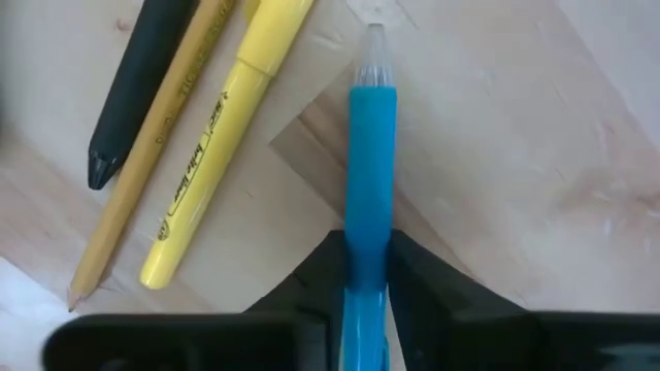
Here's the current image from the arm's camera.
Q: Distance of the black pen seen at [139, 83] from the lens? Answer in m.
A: 0.088 metres
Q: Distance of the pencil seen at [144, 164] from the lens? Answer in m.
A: 0.095 metres
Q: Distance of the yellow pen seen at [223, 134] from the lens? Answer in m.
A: 0.091 metres
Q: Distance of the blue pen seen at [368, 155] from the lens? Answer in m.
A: 0.087 metres
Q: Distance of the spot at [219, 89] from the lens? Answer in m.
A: 0.094 metres
